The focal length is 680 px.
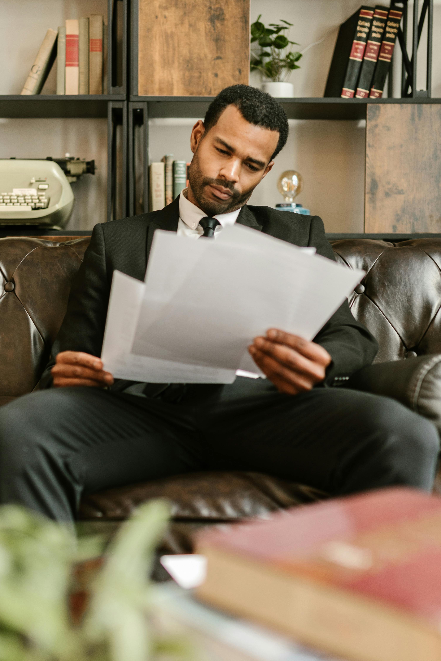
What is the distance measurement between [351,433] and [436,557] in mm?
710

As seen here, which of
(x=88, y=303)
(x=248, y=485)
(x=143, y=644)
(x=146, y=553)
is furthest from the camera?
(x=88, y=303)

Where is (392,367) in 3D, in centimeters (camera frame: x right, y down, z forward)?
(33, 7, 132)

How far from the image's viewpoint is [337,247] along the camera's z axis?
1.85m

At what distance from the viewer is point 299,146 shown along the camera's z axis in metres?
2.59

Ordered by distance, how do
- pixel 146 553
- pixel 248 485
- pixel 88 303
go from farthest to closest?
1. pixel 88 303
2. pixel 248 485
3. pixel 146 553

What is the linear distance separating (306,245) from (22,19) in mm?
1617

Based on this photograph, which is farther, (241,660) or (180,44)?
(180,44)

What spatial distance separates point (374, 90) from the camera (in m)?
2.36

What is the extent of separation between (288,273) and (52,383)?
70 centimetres

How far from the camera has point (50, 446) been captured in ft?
3.62

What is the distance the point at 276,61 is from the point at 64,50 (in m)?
0.76

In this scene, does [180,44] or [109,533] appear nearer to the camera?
[109,533]

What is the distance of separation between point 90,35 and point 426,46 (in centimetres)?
120

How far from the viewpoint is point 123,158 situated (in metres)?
2.29

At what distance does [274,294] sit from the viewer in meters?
1.05

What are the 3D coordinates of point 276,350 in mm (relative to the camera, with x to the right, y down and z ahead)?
(95, 33, 1155)

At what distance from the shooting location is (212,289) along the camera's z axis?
3.37ft

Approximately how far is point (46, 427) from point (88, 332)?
41 centimetres

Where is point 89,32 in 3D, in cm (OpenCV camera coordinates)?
(-46, -105, 234)

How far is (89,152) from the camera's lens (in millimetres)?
2564

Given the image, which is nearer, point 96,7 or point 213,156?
point 213,156

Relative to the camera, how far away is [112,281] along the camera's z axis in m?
1.50
